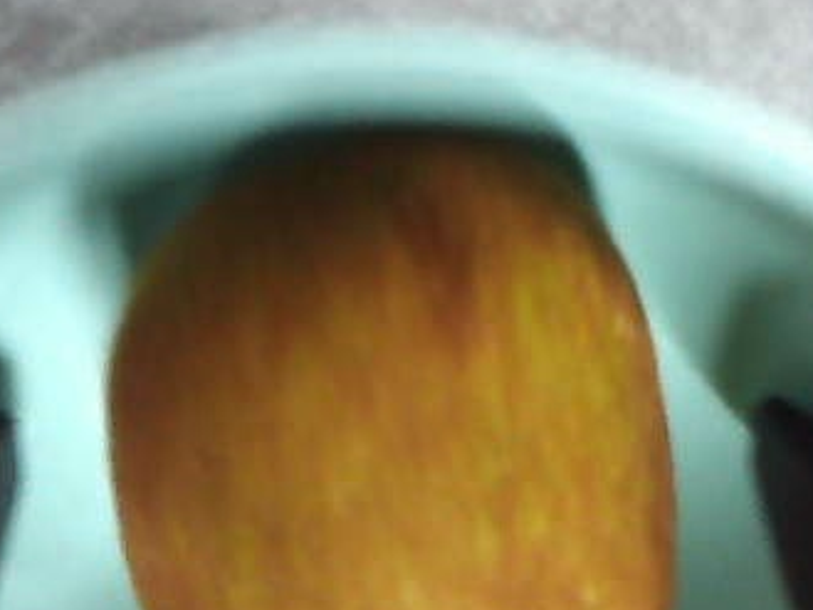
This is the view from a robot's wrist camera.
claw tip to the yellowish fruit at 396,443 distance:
3.4 centimetres.
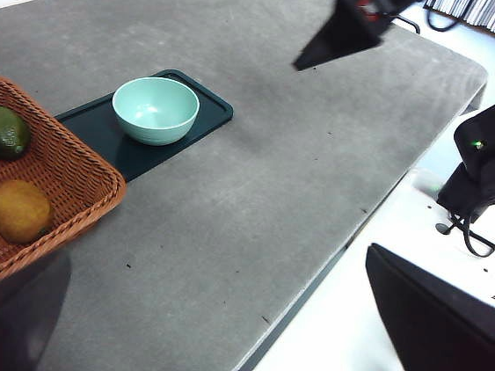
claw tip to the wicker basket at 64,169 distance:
41.5 centimetres.
